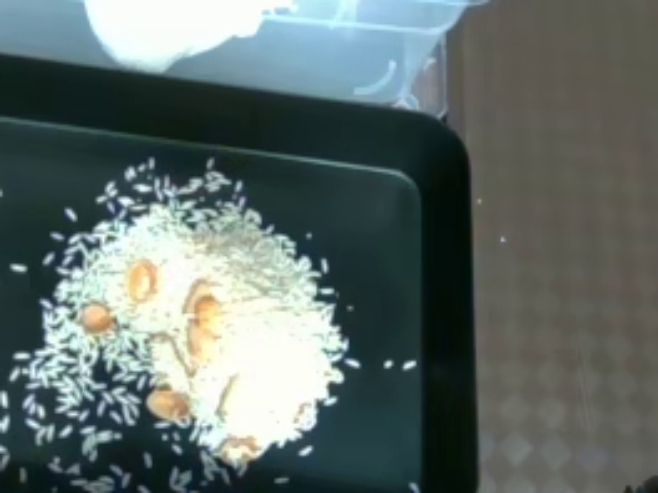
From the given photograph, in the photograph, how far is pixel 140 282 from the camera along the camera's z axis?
0.355 m

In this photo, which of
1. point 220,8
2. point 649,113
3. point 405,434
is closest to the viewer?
point 220,8

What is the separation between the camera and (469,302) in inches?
13.96

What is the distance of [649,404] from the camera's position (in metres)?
0.387

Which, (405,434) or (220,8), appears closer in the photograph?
(220,8)

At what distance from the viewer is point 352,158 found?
15.75 inches

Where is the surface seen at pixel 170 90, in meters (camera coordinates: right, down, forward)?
(-0.073, -0.071, 0.365)

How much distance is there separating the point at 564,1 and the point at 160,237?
0.902 ft

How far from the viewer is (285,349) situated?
35.8 cm

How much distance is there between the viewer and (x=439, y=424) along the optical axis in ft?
1.165

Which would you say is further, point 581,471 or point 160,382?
point 581,471

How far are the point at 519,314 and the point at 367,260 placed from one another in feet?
0.251

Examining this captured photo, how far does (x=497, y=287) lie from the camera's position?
394mm

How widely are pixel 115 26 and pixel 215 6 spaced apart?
0.047 m

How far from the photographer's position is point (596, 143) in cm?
44.0

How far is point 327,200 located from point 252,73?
7.1 centimetres

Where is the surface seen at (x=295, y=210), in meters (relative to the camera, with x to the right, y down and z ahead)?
(-0.017, -0.017, 0.388)

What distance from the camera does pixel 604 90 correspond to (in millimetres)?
455

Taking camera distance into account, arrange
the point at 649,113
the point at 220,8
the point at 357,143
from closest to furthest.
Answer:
the point at 220,8 < the point at 357,143 < the point at 649,113

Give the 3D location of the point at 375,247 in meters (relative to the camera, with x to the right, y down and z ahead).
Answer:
(0.021, 0.000, 0.389)

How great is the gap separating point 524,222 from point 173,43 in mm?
192

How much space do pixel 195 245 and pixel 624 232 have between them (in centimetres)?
21.7

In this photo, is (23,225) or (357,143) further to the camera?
(357,143)
